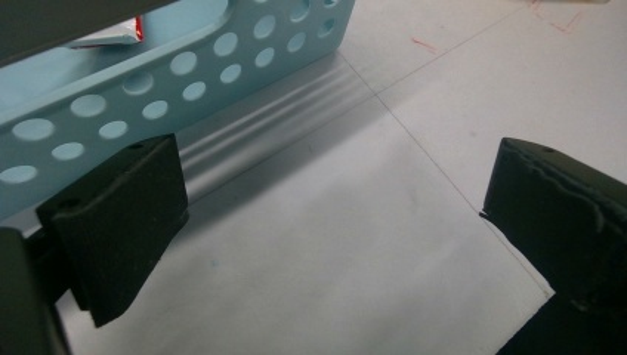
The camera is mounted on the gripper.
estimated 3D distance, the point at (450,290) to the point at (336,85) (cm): 10.0
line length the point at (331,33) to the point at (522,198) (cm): 10.3
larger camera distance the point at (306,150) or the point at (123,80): point at (306,150)
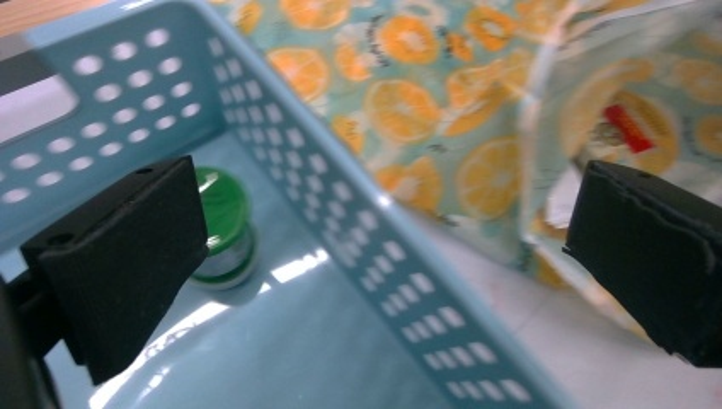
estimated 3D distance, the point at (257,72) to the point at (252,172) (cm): 8.1
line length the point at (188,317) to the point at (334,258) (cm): 7.7
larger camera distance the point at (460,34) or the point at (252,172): point at (460,34)
